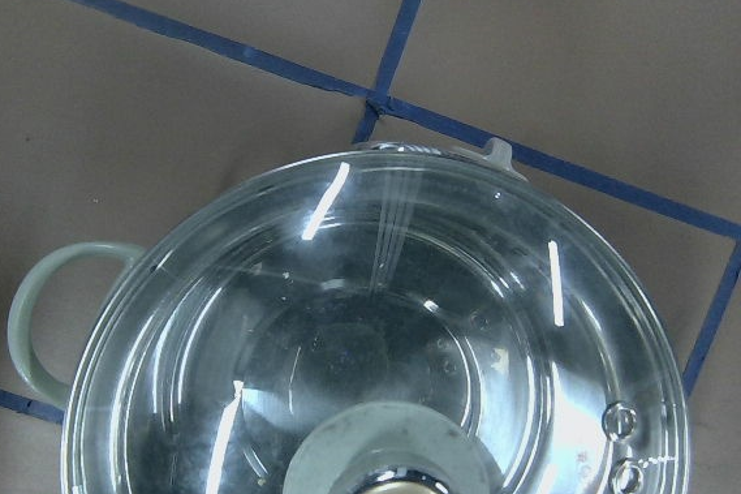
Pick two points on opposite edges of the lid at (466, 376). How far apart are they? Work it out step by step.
Actual size ≈ 23.0 cm
Endpoints: (76, 380), (678, 374)
Size in pixels = √((678 − 76)² + (380 − 374)²) = 602 px
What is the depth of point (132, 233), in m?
0.354
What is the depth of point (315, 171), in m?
0.221
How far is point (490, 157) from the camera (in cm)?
25.5
